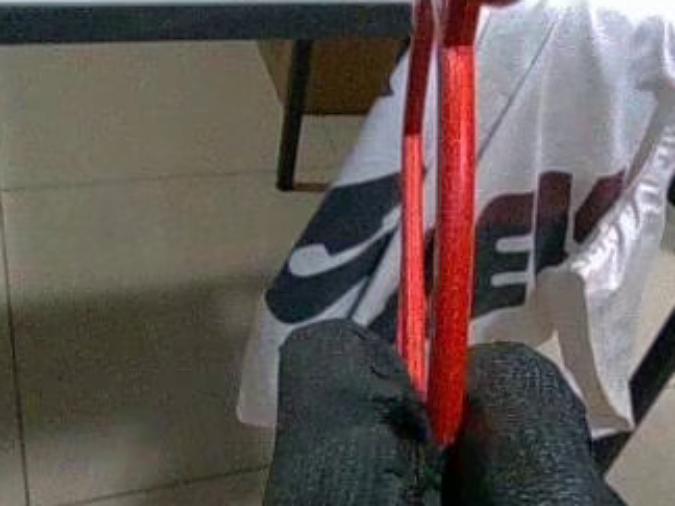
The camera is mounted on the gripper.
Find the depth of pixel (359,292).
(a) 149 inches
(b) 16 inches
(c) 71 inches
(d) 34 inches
b
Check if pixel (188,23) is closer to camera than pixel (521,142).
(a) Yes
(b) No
a
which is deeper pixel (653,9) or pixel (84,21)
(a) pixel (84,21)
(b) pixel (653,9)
b
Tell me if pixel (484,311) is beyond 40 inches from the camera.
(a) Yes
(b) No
b
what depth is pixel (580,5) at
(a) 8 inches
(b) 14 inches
b
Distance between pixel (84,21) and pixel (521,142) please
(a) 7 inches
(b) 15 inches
a
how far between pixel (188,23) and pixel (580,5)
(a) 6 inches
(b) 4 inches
a
